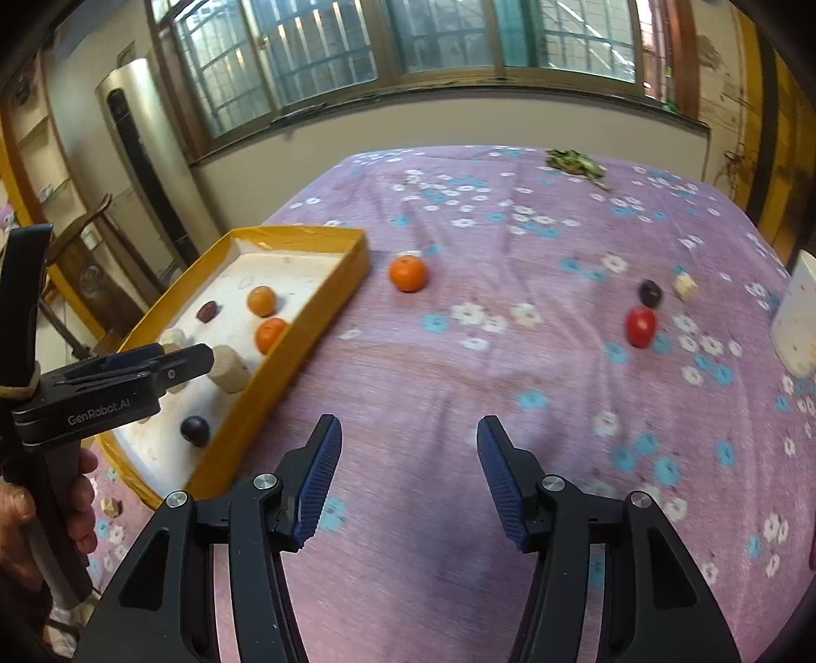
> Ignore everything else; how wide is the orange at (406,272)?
3.5 cm
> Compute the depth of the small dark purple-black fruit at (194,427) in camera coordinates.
20.3 cm
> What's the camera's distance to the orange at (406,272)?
27.5 cm
